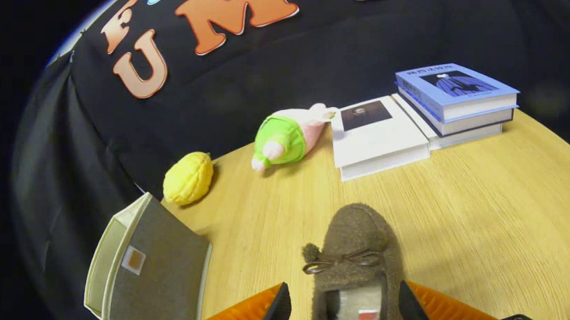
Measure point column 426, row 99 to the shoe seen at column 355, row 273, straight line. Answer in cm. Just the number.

34

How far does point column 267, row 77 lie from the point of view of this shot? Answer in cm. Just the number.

70

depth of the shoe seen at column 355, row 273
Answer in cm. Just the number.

16

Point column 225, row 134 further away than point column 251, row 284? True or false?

True.

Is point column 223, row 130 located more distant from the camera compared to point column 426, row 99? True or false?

True.

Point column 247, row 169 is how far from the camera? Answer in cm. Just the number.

60

